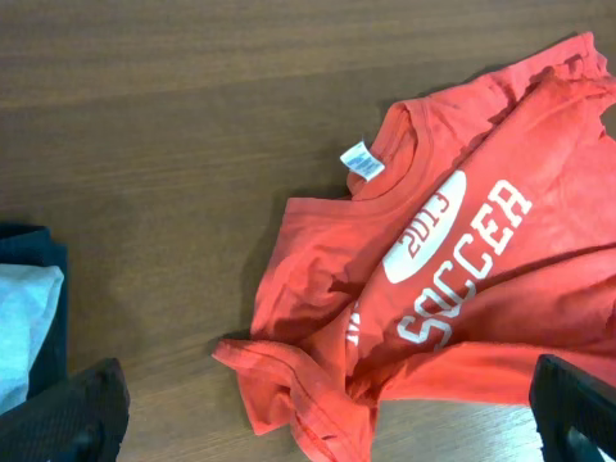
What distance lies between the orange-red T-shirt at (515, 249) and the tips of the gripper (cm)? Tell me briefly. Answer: 41.2 cm away.
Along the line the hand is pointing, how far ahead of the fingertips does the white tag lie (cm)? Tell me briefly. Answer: 33.9 cm.
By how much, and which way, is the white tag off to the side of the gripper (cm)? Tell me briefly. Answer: Should be 2.6 cm right.
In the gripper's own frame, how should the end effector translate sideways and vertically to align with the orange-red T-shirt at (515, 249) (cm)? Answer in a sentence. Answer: Move 20.0 cm right and 14.6 cm down.
